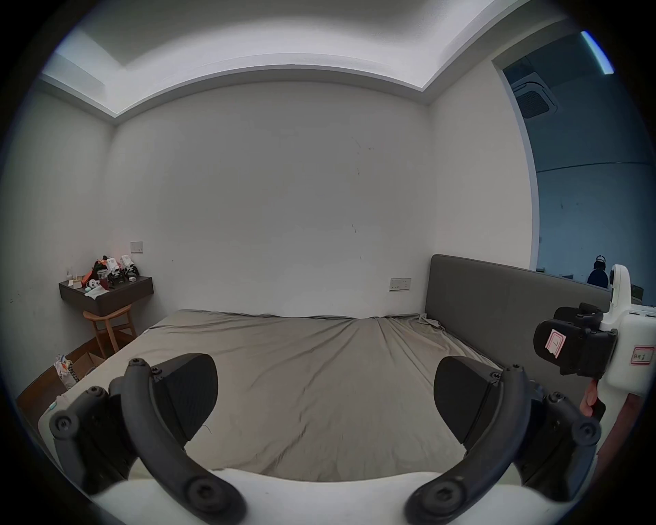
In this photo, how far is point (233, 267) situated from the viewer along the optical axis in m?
1.26

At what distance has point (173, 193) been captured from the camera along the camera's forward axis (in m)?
1.12

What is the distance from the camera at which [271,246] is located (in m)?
1.27

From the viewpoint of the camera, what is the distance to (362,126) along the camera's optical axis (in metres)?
1.22

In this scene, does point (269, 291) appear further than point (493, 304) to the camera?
Yes

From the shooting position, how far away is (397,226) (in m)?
1.35

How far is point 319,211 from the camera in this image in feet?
4.18

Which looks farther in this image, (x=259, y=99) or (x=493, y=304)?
(x=259, y=99)

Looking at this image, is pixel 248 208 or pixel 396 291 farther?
pixel 396 291

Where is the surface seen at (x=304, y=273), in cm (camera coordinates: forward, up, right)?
(132.4, -7.1, -16.0)

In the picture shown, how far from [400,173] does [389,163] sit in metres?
0.11

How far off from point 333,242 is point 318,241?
100mm

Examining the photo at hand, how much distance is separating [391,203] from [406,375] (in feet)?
3.65

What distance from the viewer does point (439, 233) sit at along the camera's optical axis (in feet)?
4.44

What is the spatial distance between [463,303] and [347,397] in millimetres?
901

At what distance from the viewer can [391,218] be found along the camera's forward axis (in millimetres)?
1338

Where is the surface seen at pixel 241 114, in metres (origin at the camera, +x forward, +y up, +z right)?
(1.101, 1.135, -0.663)
